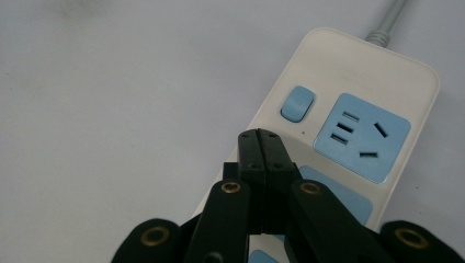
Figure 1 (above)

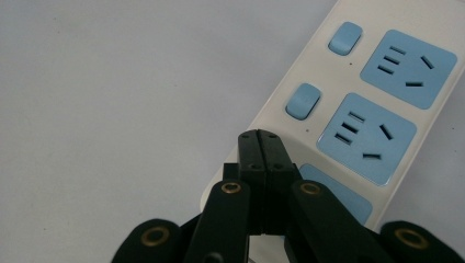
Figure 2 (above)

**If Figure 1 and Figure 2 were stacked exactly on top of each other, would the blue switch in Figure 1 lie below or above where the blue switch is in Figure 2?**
Below

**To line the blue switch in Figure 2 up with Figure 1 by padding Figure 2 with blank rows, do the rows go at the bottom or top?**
Top

